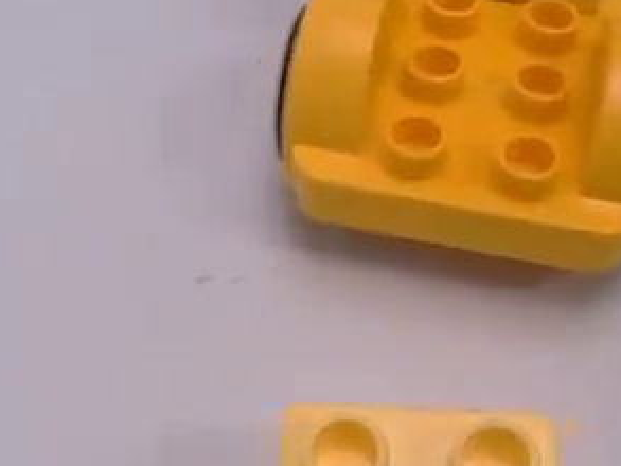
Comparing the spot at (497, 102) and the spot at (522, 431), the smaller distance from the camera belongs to the spot at (522, 431).
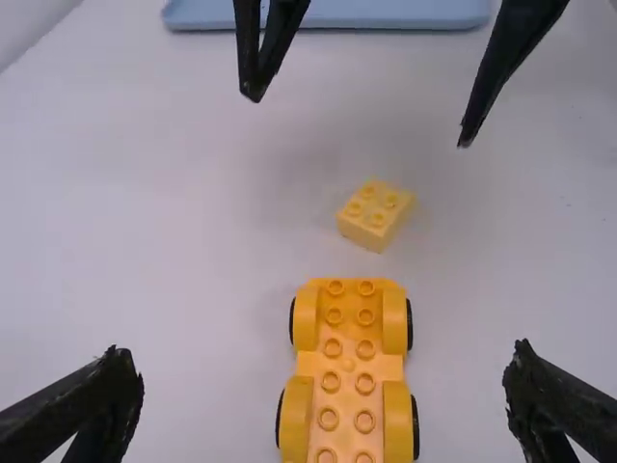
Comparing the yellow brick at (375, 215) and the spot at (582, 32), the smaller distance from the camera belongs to the yellow brick at (375, 215).
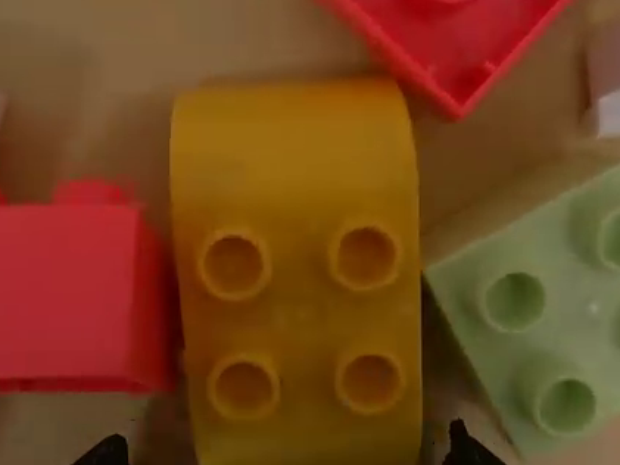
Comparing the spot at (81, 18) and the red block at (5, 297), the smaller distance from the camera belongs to the red block at (5, 297).
